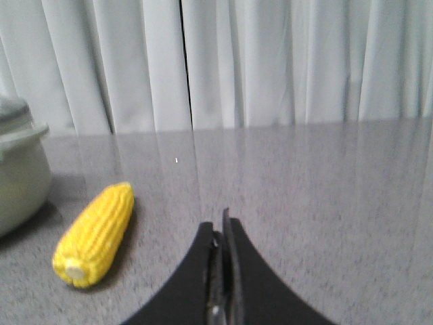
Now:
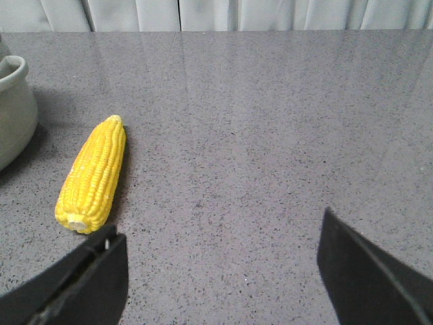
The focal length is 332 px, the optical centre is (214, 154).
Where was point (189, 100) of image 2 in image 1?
[198, 175]
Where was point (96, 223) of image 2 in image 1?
[95, 271]
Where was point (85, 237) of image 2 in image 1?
[81, 294]
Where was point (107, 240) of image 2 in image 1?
on the gripper
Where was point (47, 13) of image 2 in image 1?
[74, 118]
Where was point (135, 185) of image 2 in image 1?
[140, 245]
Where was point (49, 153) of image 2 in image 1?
[56, 221]
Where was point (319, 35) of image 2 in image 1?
[320, 125]
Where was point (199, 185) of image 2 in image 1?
hidden
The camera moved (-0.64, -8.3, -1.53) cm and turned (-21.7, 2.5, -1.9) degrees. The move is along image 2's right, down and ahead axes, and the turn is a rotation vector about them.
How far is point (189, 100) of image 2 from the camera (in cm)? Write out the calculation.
In image 1: (198, 175)
Lens distortion: small
With the camera's turn undone = (198, 175) rotated by (21.7, -2.5, 1.9) degrees = (184, 45)
Parallax in y = 45 - 100 = -55 px
Pixels from centre = 45 - 154 = -109 px
Depth = (focal length * move down - pixels from centre * move ahead) / parallax = (332 * (-8.3) - (-109) * (-1.53)) / (-55) = (-2755.6 - 166.77) / (-55) = -2922.37 / (-55) = 53.1 cm
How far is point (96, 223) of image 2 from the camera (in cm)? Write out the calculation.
In image 1: (95, 271)
Lens distortion: small
With the camera's turn undone = (95, 271) rotated by (21.7, -2.5, 1.9) degrees = (84, 138)
Parallax in y = 138 - 223 = -85 px
Pixels from centre = 138 - 154 = -16 px
Depth = (focal length * move down - pixels from centre * move ahead) / parallax = (332 * (-8.3) - (-16) * (-1.53)) / (-85) = (-2755.6 - 24.48) / (-85) = -2780.08 / (-85) = 32.7 cm
